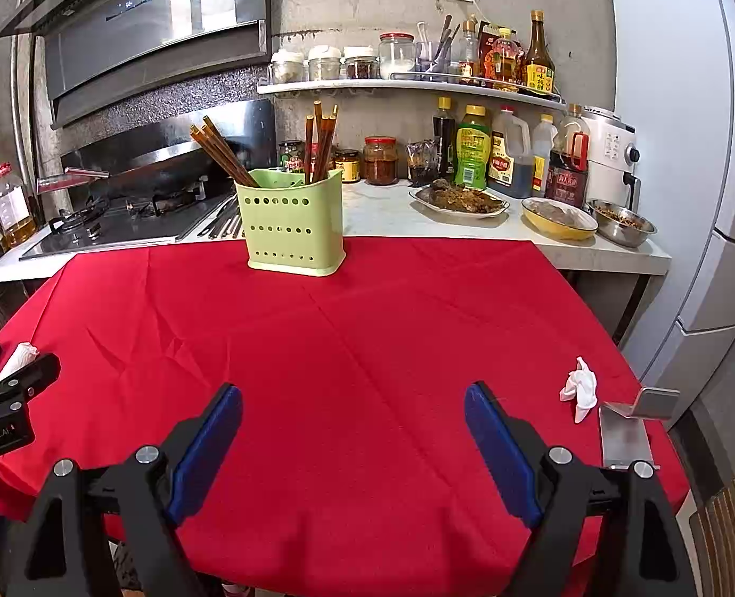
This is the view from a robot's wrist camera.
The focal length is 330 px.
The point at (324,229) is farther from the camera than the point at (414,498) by 22 cm.
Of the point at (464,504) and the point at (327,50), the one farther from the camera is the point at (327,50).
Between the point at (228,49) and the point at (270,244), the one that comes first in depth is the point at (270,244).
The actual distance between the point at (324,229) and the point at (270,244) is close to 9 cm.
